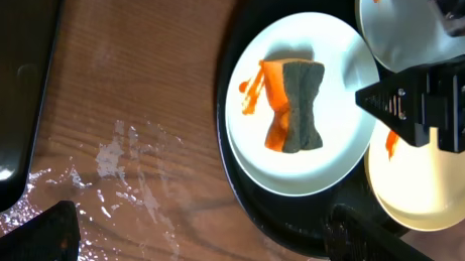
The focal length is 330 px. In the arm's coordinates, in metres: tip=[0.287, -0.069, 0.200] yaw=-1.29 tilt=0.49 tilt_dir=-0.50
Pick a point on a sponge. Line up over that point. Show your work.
Sponge: at (294, 75)
Going straight down, the gripper lands at: (119, 115)
Offset right in the picture ≈ 0.153 m
Offset up in the picture ≈ 0.037 m
Picture right, in the arm's axes = (cos(yaw), sin(yaw)) = (cos(-1.29), sin(-1.29)) = (0.277, -0.961)
Picture up, in the arm's axes = (-sin(yaw), cos(yaw)) = (0.961, 0.277)
Move = offset right · picture right + offset up · picture up = 0.153 · (0.277, -0.961) + 0.037 · (0.961, 0.277) = (0.078, -0.137) m
Target = tip + move = (0.287, -0.069) + (0.078, -0.137) = (0.365, -0.206) m
Distance to move = √(0.078² + (-0.137)²) = 0.158 m
Already lined up (within 0.02 m)? 0.158 ≥ 0.02, so no
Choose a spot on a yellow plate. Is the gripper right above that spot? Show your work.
Yellow plate: at (430, 184)
Going straight down, the gripper lands at: (119, 115)
Offset right in the picture ≈ 0.377 m
Offset up in the picture ≈ -0.101 m
Picture right, in the arm's axes = (cos(yaw), sin(yaw)) = (cos(-1.29), sin(-1.29)) = (0.277, -0.961)
Picture up, in the arm's axes = (-sin(yaw), cos(yaw)) = (0.961, 0.277)
Move = offset right · picture right + offset up · picture up = 0.377 · (0.277, -0.961) + (-0.101) · (0.961, 0.277) = (0.007, -0.390) m
Target = tip + move = (0.287, -0.069) + (0.007, -0.390) = (0.294, -0.459) m
Distance to move = √(0.007² + (-0.390)²) = 0.390 m
Lined up (within 0.02 m)? 0.390 ≥ 0.02, so no
